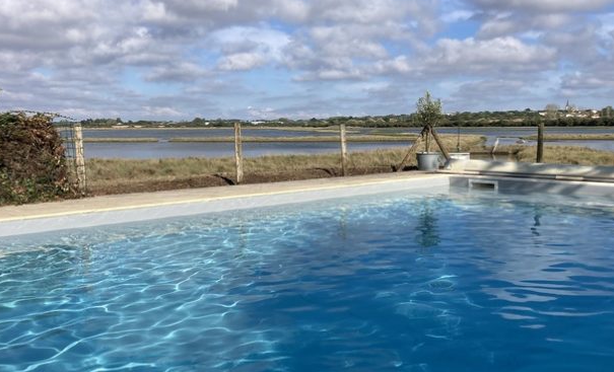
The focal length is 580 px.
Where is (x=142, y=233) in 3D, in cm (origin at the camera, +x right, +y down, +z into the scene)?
(-293, 86, 1035)

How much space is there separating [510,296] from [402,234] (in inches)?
143

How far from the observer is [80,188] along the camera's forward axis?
1285 cm

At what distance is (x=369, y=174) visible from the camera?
1801cm

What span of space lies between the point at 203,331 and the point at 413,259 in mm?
3673

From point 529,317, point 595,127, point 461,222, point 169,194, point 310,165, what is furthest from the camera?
point 595,127

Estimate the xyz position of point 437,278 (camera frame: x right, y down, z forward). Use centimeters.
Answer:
(169, 120, 737)

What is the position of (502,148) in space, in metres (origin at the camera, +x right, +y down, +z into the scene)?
(9.67, -1.85, 28.24)

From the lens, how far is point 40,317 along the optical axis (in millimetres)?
6258

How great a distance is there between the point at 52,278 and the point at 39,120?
5.75m

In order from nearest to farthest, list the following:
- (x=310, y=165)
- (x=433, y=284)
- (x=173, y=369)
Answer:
(x=173, y=369)
(x=433, y=284)
(x=310, y=165)

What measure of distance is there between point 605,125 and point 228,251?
76.9 meters

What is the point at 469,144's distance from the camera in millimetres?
33877

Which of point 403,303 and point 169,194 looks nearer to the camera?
point 403,303

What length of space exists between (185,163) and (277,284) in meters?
15.4

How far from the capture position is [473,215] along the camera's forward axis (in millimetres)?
11791

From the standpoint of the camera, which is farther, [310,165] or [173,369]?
[310,165]

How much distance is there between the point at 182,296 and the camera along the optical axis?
6855mm

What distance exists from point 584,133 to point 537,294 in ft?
209

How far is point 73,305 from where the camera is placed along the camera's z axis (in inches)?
262

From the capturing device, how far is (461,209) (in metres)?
12.6

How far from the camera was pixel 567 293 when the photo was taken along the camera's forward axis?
6.58 meters

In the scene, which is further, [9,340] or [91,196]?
[91,196]
